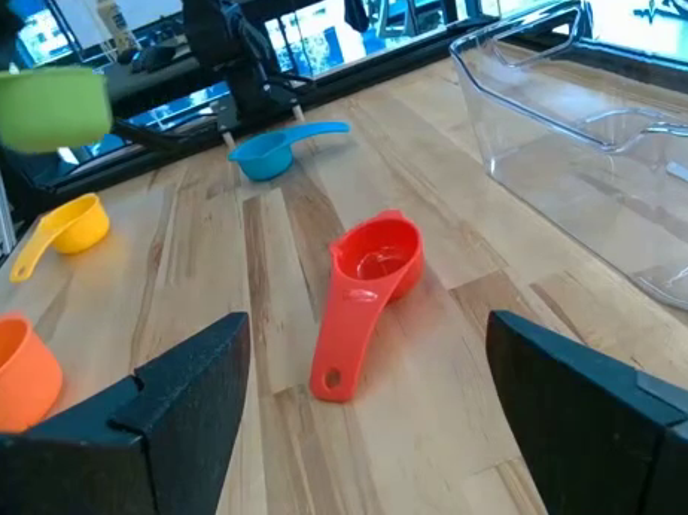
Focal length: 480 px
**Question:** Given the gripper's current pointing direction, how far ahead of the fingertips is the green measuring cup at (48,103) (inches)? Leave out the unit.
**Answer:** 9.4

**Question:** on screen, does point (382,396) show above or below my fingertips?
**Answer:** below

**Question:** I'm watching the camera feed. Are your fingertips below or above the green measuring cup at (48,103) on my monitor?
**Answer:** below

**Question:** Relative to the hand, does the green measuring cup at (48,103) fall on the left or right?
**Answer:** left

